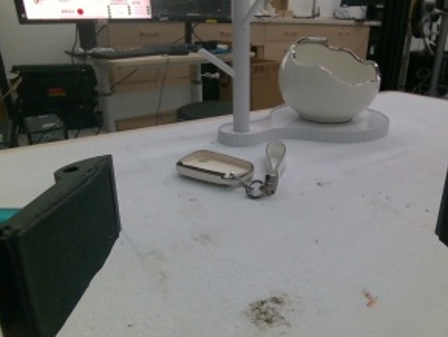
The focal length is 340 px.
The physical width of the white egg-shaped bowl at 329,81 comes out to 12.7 centimetres.
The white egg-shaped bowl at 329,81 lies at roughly 40.6 centimetres from the camera.
